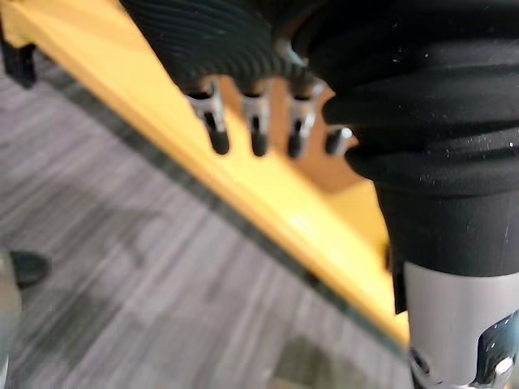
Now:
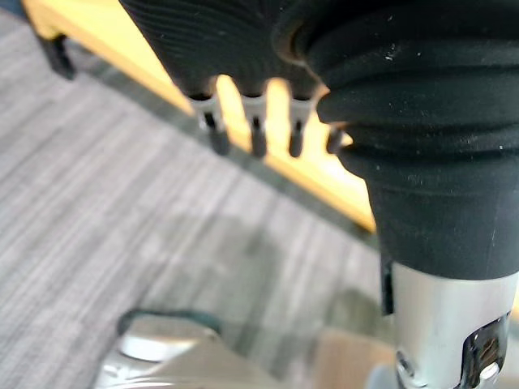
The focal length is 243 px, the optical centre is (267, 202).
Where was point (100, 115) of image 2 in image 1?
[61, 134]
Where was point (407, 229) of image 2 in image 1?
on the gripper
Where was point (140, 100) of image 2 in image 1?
[111, 123]
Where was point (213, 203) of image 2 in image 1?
[177, 243]
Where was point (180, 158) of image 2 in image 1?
[147, 192]
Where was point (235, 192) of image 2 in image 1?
[201, 233]
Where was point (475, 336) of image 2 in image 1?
on the gripper
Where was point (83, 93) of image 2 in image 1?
[43, 106]
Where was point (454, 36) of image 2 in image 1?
on the gripper
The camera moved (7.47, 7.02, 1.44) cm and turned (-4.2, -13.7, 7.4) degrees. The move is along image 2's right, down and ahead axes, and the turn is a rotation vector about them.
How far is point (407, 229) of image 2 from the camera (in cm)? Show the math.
Same point in image 1: it moves with the camera, so can't triangulate
Depth ≈ 7.0 cm
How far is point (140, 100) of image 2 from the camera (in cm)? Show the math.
Same point in image 1: (111, 123)
Lens distortion: small
With the camera's turn undone = (111, 123) rotated by (4.2, 13.7, -7.4) degrees = (172, 129)
Disparity in x = 172 − 140 = 32 px
Pixels from centre = 172 − 267 = -95 px
Depth = (focal length × move right − pixels from centre × move ahead) ÷ disparity = (243 × 7.47 − (-95) × 1.44) ÷ 32 = (1815.21 − (-136.8)) ÷ 32 = 1952.01 ÷ 32 = 61.0 cm
